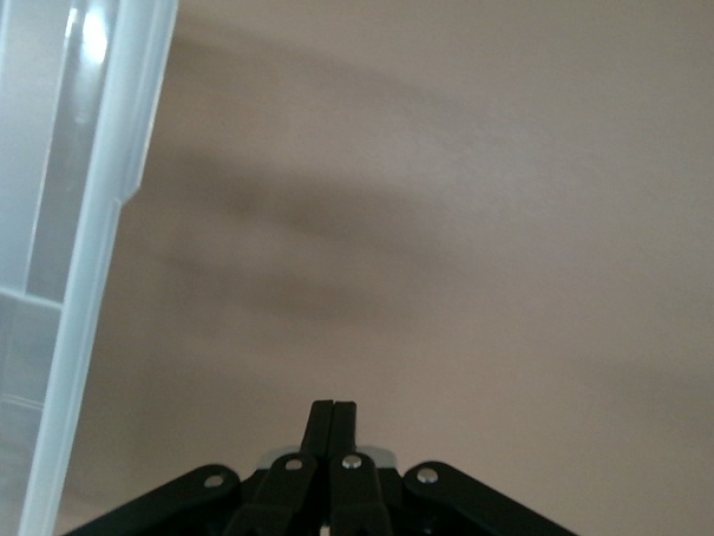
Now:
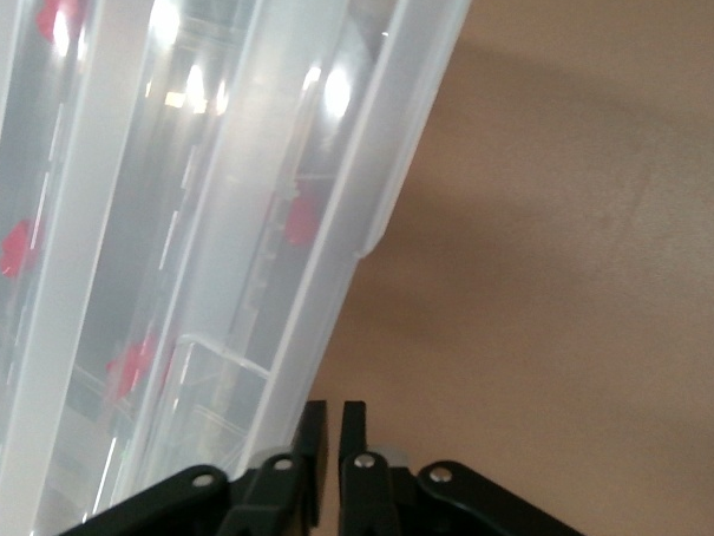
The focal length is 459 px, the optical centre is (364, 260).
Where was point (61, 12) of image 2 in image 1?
out of view
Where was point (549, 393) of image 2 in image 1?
[168, 259]
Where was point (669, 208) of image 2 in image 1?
[224, 97]
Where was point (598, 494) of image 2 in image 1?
[217, 333]
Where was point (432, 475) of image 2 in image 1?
on the gripper
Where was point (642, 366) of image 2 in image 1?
[228, 225]
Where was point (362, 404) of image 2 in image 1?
on the gripper
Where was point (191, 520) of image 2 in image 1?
on the gripper
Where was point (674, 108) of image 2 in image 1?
[214, 18]
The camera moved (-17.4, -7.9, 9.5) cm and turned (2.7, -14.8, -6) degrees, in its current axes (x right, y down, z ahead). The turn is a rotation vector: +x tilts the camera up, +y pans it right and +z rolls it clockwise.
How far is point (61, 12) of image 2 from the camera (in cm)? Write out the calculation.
Same point in image 1: out of view, so can't triangulate
Estimated depth ≈ 19.6 cm
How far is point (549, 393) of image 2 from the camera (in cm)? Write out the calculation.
Same point in image 1: (168, 259)
Lens distortion: small
With the camera's turn undone = (168, 259) rotated by (-2.7, 14.8, 6) degrees = (297, 267)
Shift in x = 297 - 549 = -252 px
Pixels from centre = 297 - 364 = -67 px
Depth = (focal length · move right - pixels from centre · move ahead) / shift = (459 · (-17.4) - (-67) · 9.5) / (-252) = (-7986.6 - (-636.5)) / (-252) = -7350.1 / (-252) = 29.2 cm
